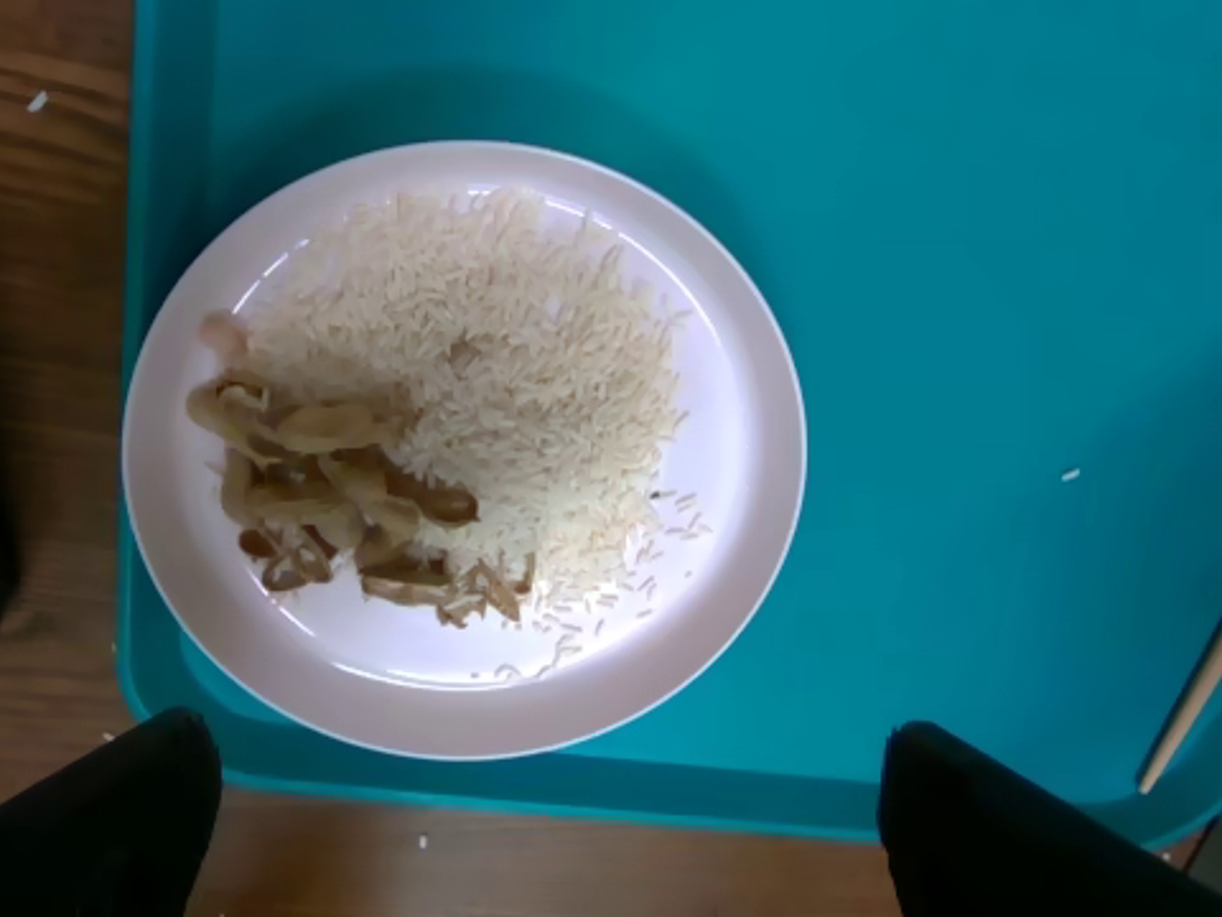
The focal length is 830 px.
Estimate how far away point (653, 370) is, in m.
0.23
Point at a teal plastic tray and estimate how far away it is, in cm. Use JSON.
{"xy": [1027, 192], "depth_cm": 22.8}
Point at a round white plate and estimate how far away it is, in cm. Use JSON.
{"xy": [416, 689], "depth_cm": 26.9}
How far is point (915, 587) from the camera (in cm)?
27.9
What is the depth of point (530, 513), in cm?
23.9
